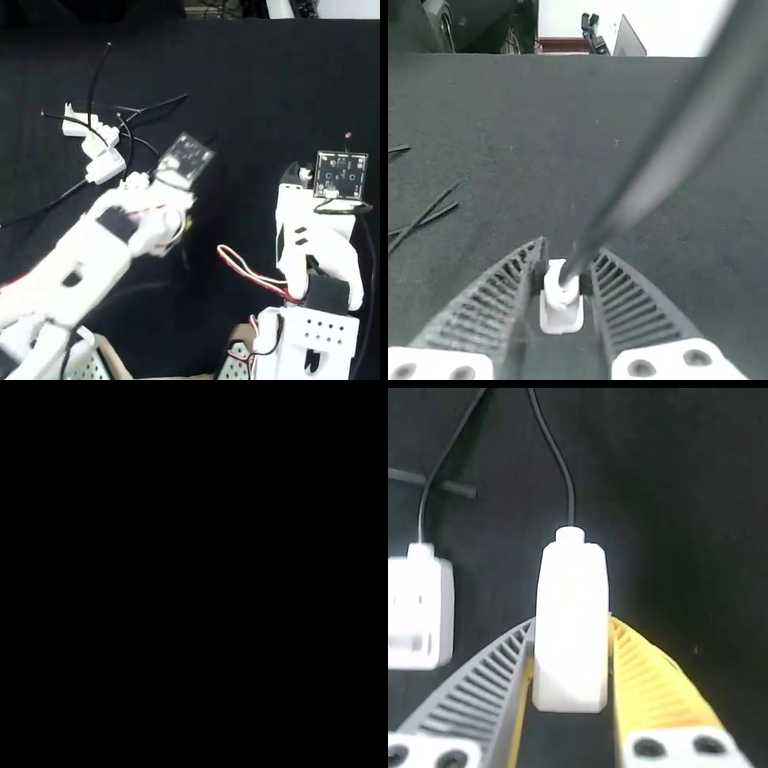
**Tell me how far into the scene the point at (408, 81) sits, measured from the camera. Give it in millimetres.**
About 352 millimetres

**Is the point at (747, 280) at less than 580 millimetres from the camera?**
Yes

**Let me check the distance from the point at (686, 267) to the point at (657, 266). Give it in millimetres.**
About 21 millimetres

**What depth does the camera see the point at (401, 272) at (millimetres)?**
About 243 millimetres

